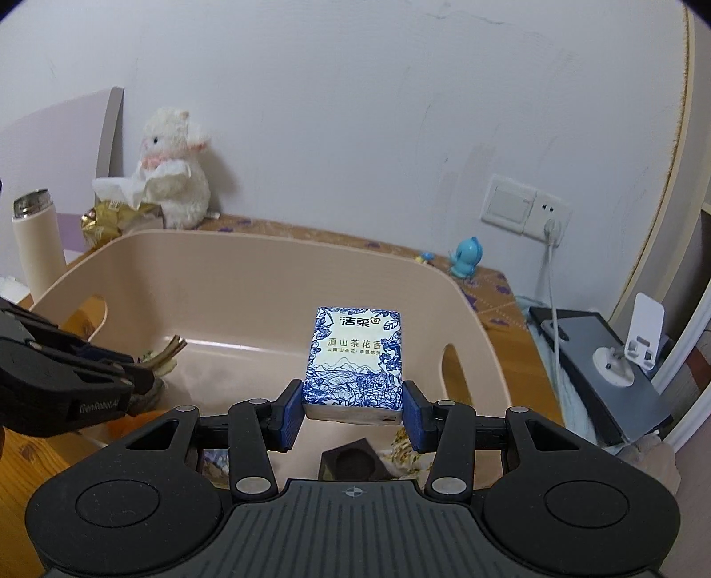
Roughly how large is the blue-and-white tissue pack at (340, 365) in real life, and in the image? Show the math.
Actual span ≈ 4.1 cm
Edges: (307, 364), (401, 367)
Apparent span = √((401 − 307)² + (367 − 364)²) = 94 px
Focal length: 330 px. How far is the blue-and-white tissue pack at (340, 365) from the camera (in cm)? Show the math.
Distance = focal length × actual span ÷ apparent span = 330 × 4.1 ÷ 94 = 14.4 cm
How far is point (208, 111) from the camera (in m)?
0.503
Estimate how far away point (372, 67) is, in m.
0.439
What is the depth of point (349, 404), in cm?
13.0
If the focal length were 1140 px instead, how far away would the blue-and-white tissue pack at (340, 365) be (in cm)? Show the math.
Distance = focal length × actual span ÷ apparent span = 1140 × 4.1 ÷ 94 = 49.7 cm
